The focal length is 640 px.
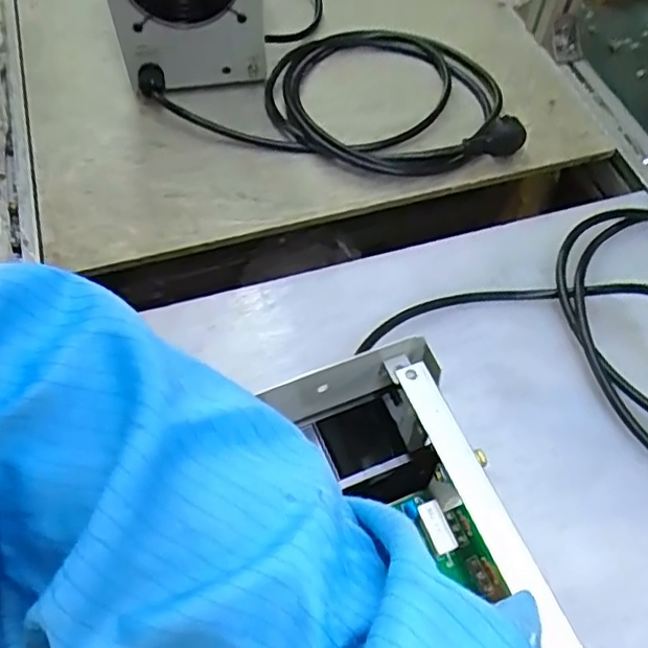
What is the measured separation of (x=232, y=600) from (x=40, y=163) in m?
0.630

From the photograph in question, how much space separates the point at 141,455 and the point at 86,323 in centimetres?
4.5

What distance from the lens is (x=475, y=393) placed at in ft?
1.747

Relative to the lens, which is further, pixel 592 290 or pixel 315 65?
pixel 315 65

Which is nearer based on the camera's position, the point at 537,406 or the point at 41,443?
the point at 41,443

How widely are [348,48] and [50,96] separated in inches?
13.93

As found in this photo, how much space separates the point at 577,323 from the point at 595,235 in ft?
0.366

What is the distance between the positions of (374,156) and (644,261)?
0.926ft

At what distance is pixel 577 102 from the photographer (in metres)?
0.715

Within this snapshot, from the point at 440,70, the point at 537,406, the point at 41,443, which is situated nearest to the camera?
the point at 41,443

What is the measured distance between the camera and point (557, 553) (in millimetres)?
471

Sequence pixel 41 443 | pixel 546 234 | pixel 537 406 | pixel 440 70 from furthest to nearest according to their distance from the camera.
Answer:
1. pixel 440 70
2. pixel 546 234
3. pixel 537 406
4. pixel 41 443

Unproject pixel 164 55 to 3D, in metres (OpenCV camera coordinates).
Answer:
(-0.168, -0.283, 0.676)

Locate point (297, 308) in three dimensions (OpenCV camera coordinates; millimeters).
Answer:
(-24, -14, 584)

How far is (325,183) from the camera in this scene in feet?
2.086

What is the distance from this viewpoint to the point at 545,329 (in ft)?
1.849

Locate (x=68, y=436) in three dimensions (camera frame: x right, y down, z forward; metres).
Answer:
(-0.070, 0.031, 0.176)

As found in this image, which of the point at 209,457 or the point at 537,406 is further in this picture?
the point at 537,406

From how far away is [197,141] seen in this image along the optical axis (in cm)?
67.9

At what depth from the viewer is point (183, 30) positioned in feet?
2.123

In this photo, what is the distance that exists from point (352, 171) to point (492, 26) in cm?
34.4

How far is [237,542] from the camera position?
17.5 centimetres

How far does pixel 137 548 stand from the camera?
0.163 m
